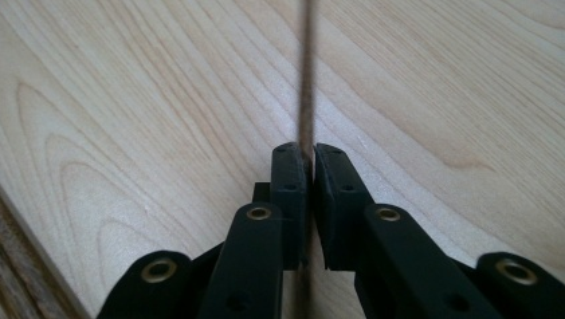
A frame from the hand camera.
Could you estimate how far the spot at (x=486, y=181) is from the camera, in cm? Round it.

12

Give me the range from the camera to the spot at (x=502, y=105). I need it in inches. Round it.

5

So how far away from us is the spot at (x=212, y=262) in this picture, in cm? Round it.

7

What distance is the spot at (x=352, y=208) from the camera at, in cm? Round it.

8

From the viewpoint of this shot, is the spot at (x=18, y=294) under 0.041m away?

nope

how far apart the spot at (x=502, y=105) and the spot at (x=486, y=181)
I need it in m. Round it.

0.04

